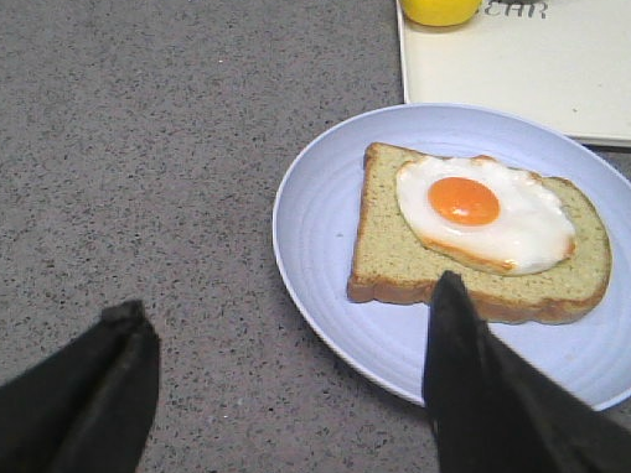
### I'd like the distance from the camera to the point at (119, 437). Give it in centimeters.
~9.3cm

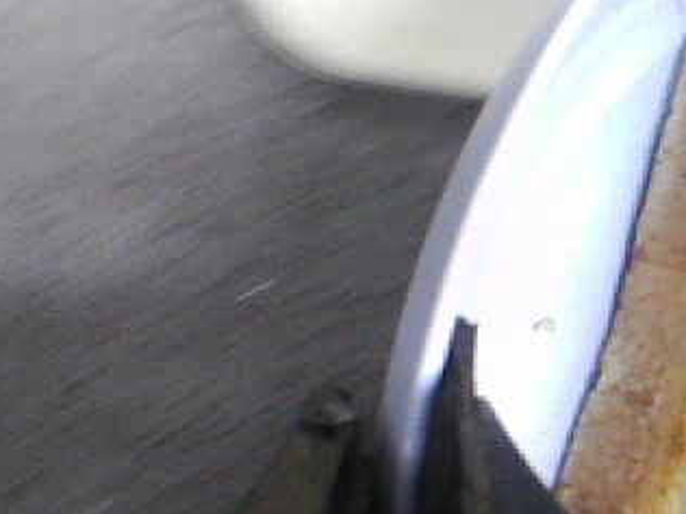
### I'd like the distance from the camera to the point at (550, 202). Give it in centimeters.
~16.0cm

